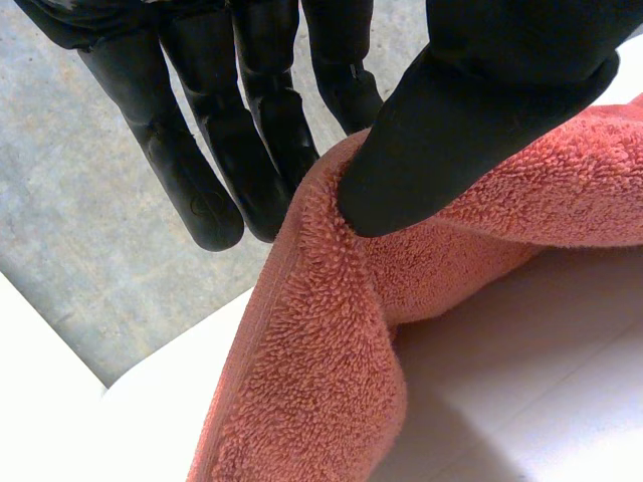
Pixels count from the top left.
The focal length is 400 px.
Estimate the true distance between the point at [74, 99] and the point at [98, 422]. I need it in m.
Straight line: 0.484 m.

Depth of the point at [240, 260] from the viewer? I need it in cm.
Its depth is about 70.6 cm.

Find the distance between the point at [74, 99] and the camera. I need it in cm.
It's about 60.5 cm away.

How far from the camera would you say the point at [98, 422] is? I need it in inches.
Roughly 21.8 in from the viewpoint.

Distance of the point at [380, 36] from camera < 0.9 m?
yes

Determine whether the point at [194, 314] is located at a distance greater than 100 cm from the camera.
no

